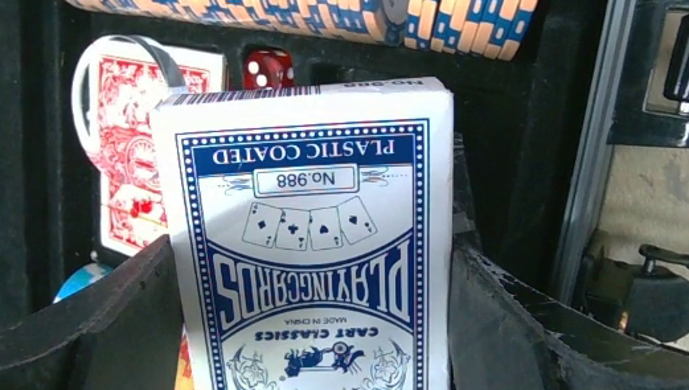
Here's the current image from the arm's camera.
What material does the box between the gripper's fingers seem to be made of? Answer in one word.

Cardboard

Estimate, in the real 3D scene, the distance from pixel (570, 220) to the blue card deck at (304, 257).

0.060 m

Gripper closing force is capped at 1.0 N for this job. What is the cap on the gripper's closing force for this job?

The closing force is capped at 1.0 N.

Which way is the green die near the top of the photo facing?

The die is red, not green.

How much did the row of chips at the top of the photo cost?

Can't tell from the photo.

